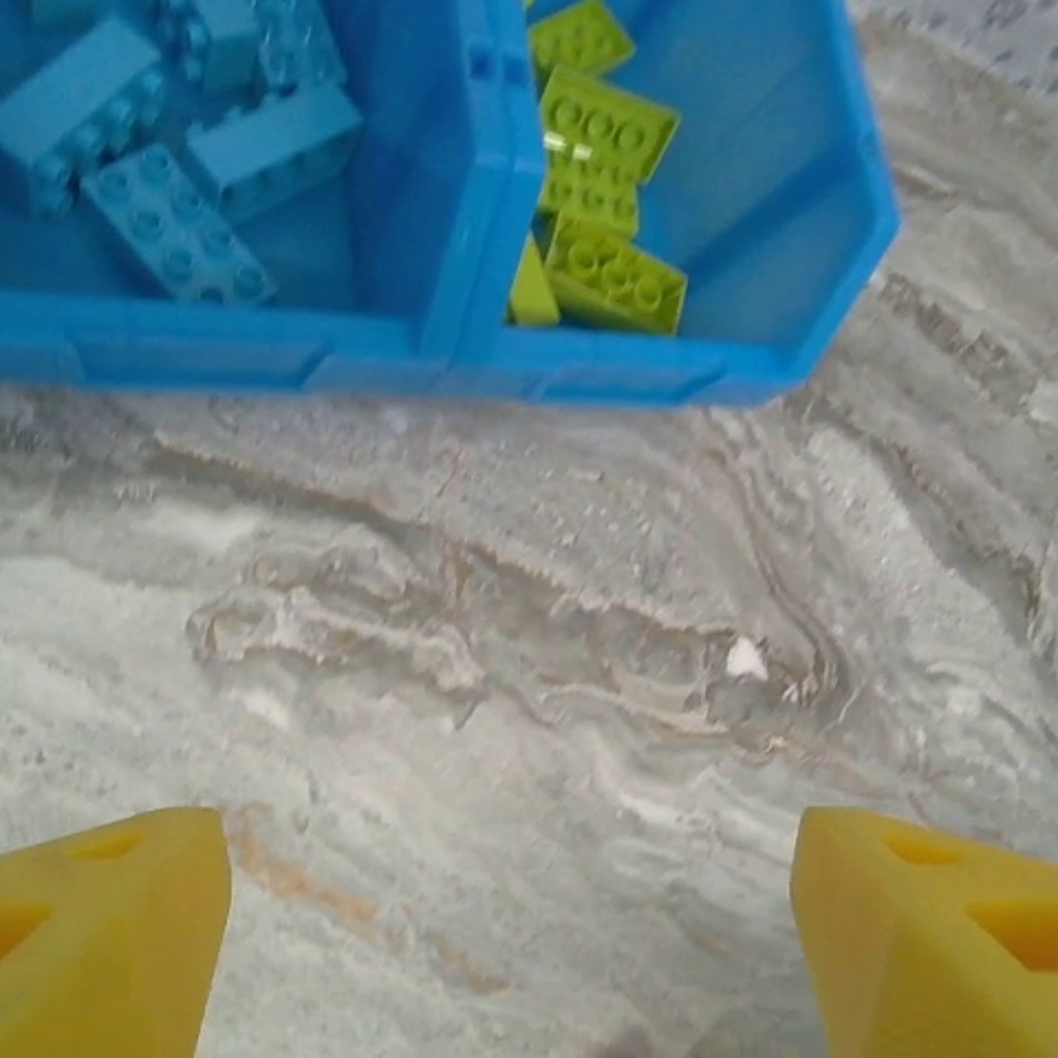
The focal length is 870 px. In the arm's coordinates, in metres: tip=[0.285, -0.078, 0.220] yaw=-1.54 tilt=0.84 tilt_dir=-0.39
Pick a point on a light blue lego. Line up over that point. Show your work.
Light blue lego: at (87, 109)
Spot straight below the gripper: (240, 816)
Gap right in the picture: about -0.071 m
Gap up in the picture: about 0.213 m
Picture right, in the arm's axes = (cos(yaw), sin(yaw)) = (cos(-1.54), sin(-1.54)) = (0.031, -1.000)
Picture up, in the arm's axes = (-sin(yaw), cos(yaw)) = (1.000, 0.031)
Move = gap right * picture right + gap up * picture up = -0.071 * (0.031, -1.000) + 0.213 * (1.000, 0.031) = (0.211, 0.078) m
Target = tip + move = (0.285, -0.078) + (0.211, 0.078) = (0.496, 0.000) m
Length of the move = sqrt(0.211^2 + 0.078^2) = 0.225 m
Lined up already (within 0.02 m)? 0.225 >= 0.02, so no
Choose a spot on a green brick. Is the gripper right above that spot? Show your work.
Green brick: at (591, 120)
Spot straight below the gripper: (240, 816)
Gap right in the picture: about 0.120 m
Gap up in the picture: about 0.288 m
Picture right, in the arm's axes = (cos(yaw), sin(yaw)) = (cos(-1.54), sin(-1.54)) = (0.031, -1.000)
Picture up, in the arm's axes = (-sin(yaw), cos(yaw)) = (1.000, 0.031)
Move = gap right * picture right + gap up * picture up = 0.120 * (0.031, -1.000) + 0.288 * (1.000, 0.031) = (0.292, -0.111) m
Target = tip + move = (0.285, -0.078) + (0.292, -0.111) = (0.577, -0.189) m
Length of the move = sqrt(0.292^2 + (-0.111)^2) = 0.312 m
Lined up (within 0.02 m)? 0.312 >= 0.02, so no
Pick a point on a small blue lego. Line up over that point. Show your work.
Small blue lego: at (283, 148)
Spot straight below the gripper: (240, 816)
Gap right in the picture: about -0.010 m (measured in the arm's xy plane; from this camera angle, the point appears right of the landing spot)
Gap up in the picture: about 0.218 m
Picture right, in the arm's axes = (cos(yaw), sin(yaw)) = (cos(-1.54), sin(-1.54)) = (0.031, -1.000)
Picture up, in the arm's axes = (-sin(yaw), cos(yaw)) = (1.000, 0.031)
Move = gap right * picture right + gap up * picture up = -0.010 * (0.031, -1.000) + 0.218 * (1.000, 0.031) = (0.218, 0.017) m
Target = tip + move = (0.285, -0.078) + (0.218, 0.017) = (0.503, -0.061) m
Length of the move = sqrt(0.218^2 + 0.017^2) = 0.219 m
Lined up already (within 0.02 m)? 0.219 >= 0.02, so no
